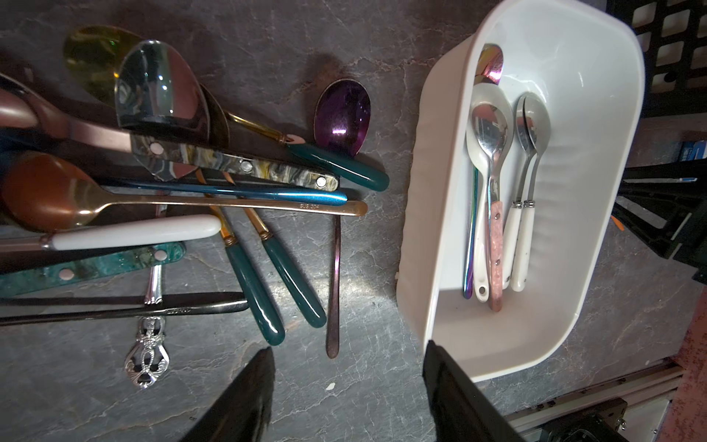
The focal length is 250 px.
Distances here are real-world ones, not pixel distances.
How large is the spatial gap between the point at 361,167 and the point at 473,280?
165 millimetres

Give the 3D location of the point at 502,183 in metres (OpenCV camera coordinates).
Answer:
(0.145, -0.032, 0.239)

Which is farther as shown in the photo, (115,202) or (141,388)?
(141,388)

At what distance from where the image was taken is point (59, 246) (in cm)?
13.0

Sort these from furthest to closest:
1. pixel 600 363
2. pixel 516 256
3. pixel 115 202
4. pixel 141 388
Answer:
pixel 600 363, pixel 516 256, pixel 141 388, pixel 115 202

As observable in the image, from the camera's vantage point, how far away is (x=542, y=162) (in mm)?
244

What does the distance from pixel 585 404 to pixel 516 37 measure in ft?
1.74

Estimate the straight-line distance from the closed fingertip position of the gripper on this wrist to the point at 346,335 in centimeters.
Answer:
13.7

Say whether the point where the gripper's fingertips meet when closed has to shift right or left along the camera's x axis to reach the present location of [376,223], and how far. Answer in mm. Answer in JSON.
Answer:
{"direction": "right", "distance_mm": 21}

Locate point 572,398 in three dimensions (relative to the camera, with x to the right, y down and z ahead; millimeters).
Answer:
(348, 264, 388)

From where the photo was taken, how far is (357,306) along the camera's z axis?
22.1 cm

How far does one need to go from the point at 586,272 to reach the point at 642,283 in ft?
0.99

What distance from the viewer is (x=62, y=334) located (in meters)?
0.15

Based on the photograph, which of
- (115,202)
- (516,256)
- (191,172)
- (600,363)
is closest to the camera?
(115,202)

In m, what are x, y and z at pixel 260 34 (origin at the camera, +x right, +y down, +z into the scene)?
(-0.056, -0.108, 0.154)

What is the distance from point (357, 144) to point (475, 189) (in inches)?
4.67

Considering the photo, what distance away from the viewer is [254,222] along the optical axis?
168 millimetres

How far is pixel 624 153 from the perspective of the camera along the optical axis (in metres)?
0.19

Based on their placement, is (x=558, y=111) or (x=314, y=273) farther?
(x=558, y=111)

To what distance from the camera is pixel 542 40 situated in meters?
0.19

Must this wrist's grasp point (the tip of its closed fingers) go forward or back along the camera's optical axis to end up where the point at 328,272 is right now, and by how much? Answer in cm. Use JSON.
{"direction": "forward", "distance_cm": 10.9}

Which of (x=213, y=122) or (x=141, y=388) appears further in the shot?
(x=141, y=388)

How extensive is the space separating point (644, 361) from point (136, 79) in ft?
2.54

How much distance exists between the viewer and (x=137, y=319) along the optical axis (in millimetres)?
166

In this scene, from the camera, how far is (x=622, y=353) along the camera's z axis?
0.41 m

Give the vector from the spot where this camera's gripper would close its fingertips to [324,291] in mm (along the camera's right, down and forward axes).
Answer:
(-22, 6, 112)

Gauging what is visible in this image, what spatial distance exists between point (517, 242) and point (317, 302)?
205 mm
